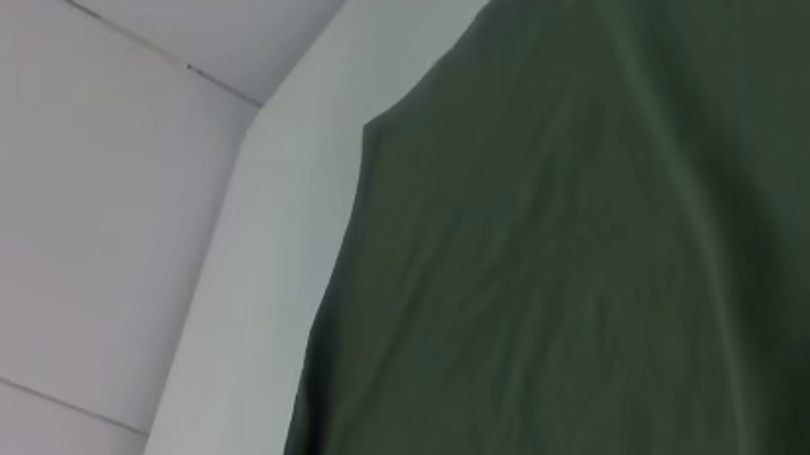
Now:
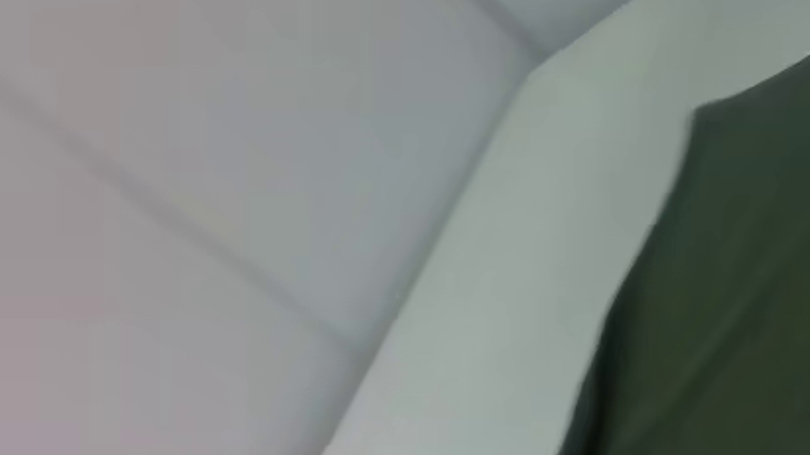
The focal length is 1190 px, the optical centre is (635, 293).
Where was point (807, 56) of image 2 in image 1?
[442, 56]
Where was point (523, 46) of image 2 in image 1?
[240, 101]
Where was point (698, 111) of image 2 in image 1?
[370, 125]
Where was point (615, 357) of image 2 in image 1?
[323, 366]
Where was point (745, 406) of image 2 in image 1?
[414, 376]
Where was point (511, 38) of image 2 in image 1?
[222, 97]
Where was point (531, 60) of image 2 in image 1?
[247, 113]
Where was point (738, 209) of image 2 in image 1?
[402, 207]
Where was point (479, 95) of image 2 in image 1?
[203, 158]
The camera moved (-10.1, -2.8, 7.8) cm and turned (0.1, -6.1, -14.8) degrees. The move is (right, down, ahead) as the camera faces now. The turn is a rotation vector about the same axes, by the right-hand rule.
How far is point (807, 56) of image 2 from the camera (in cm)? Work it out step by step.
In image 1: (442, 56)
Lens distortion: small
Without the rotation = (442, 56) rotated by (-0.1, 6.1, 14.8) degrees = (635, 35)
Shift in x = 635 - 807 = -172 px
Pixels from centre = 635 - 635 = 0 px
Depth = (focal length * move right - pixels from centre * move ahead) / shift = (1190 * (-10.1) - 0 * 7.8) / (-172) = (-12019 - 0) / (-172) = -12019 / (-172) = 69.9 cm
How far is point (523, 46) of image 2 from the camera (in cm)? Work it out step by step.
In image 1: (240, 101)
Lens distortion: small
Without the rotation = (240, 101) rotated by (-0.1, 6.1, 14.8) degrees = (435, 32)
Shift in x = 435 - 523 = -88 px
Pixels from centre = 435 - 635 = -200 px
Depth = (focal length * move right - pixels from centre * move ahead) / shift = (1190 * (-10.1) - (-200) * 7.8) / (-88) = (-12019 - (-1560)) / (-88) = -10459 / (-88) = 118.9 cm
